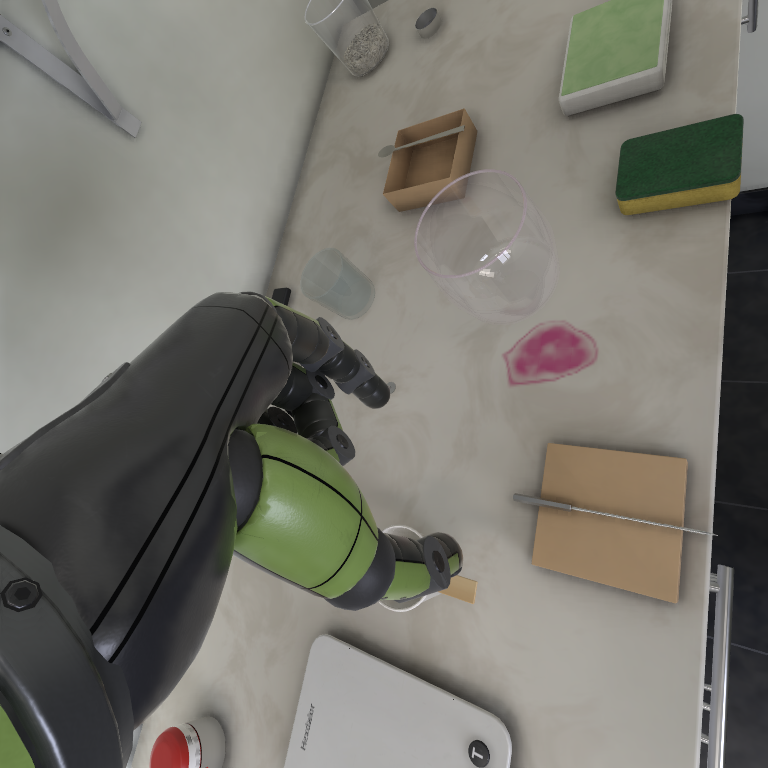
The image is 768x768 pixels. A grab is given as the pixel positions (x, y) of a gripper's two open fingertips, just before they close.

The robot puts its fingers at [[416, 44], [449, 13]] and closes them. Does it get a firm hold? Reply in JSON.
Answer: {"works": true}

